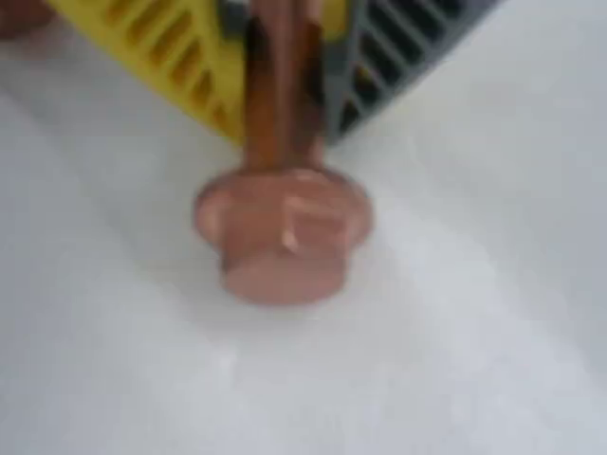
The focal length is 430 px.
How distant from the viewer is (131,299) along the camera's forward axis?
11.8 cm

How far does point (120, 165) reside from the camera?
10.8 cm

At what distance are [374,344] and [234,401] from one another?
45mm

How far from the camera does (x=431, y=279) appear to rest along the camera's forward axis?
0.409 feet

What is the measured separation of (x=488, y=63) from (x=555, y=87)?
0.020m

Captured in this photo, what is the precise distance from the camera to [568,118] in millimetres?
117

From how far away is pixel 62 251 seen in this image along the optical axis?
11.3 cm

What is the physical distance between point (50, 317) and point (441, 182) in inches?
4.44

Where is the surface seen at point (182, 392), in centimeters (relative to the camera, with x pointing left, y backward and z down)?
(3.3, -12.8, 5.1)

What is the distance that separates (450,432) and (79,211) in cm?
13.0

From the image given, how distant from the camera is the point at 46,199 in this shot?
0.358ft

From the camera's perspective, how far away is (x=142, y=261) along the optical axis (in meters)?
0.115

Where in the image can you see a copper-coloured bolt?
[285, 233]

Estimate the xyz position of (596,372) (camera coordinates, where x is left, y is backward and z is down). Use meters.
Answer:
(-0.097, -0.138, 0.048)

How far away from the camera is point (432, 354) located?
13.1 centimetres
